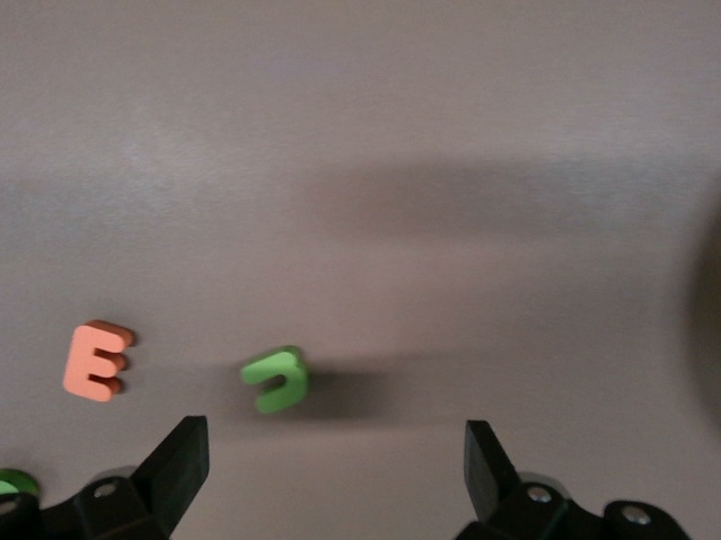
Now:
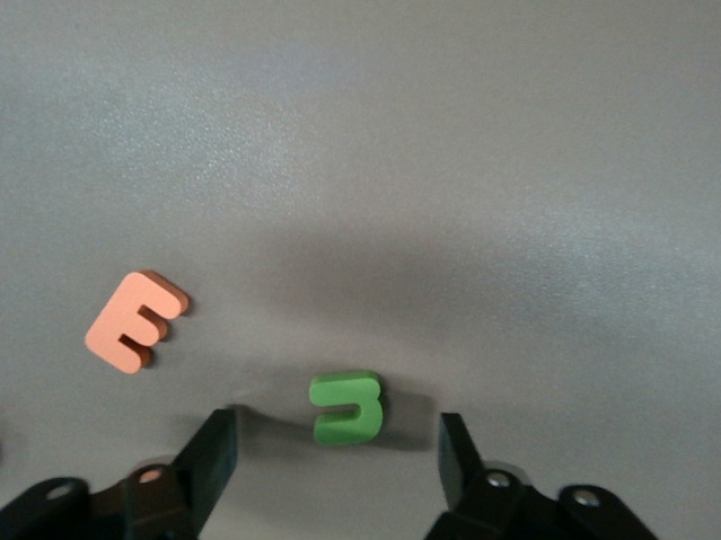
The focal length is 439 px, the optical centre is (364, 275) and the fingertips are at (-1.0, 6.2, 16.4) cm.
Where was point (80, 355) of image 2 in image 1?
[64, 398]
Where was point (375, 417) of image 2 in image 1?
[300, 381]
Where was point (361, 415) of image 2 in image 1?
[288, 382]
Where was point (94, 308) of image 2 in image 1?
[64, 360]
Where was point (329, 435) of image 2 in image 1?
[269, 404]
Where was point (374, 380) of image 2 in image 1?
[288, 352]
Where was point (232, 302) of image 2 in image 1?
[167, 325]
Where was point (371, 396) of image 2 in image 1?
[290, 364]
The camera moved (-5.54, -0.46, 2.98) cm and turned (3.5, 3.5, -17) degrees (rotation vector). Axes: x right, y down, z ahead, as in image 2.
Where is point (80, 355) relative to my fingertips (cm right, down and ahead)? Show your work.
In image 1: (64, 398)
Lens distortion: small
With the camera's turn undone = (64, 398) rotated by (-3.5, -3.5, 17) degrees = (-10, 330)
Parallax in x = -10 - 80 = -90 px
Pixels from centre = -10 - 364 = -374 px
Depth = (focal length × move right - pixels from centre × move ahead) / parallax = (439 × (-5.54) - (-374) × 2.98) / (-90) = (-2432.06 - (-1114.52)) / (-90) = -1317.54 / (-90) = 14.6 cm
Right of the camera = (x - centre x) × depth / focal length = (80 - 364) × 14.6 / 439 = -9.4 cm
Down from the camera = (y - centre y) × depth / focal length = (355 - 275) × 14.6 / 439 = 2.7 cm
From the fingertips = (right, down, depth) - fingertips = (-9.4, 2.7, 14.6) - (-1.0, 6.2, 16.4) = (-8.4, -3.5, -1.8) cm
If I closed now, would that point be between the fingertips? no
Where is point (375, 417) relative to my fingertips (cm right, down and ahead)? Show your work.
In image 1: (300, 381)
Lens distortion: small
With the camera's turn undone = (300, 381) rotated by (-3.5, -3.5, 17) degrees = (238, 383)
Parallax in x = 238 - 375 = -137 px
Pixels from centre = 238 - 364 = -126 px
Depth = (focal length × move right - pixels from centre × move ahead) / parallax = (439 × (-5.54) - (-126) × 2.98) / (-137) = (-2432.06 - (-375.48)) / (-137) = -2056.58 / (-137) = 15.0 cm
Right of the camera = (x - centre x) × depth / focal length = (375 - 364) × 15.0 / 439 = 0.4 cm
Down from the camera = (y - centre y) × depth / focal length = (417 - 275) × 15.0 / 439 = 4.9 cm
From the fingertips = (right, down, depth) - fingertips = (0.4, 4.9, 15.0) - (-1.0, 6.2, 16.4) = (1.4, -1.3, -1.4) cm
If I closed now, would that point be between the fingertips? maybe
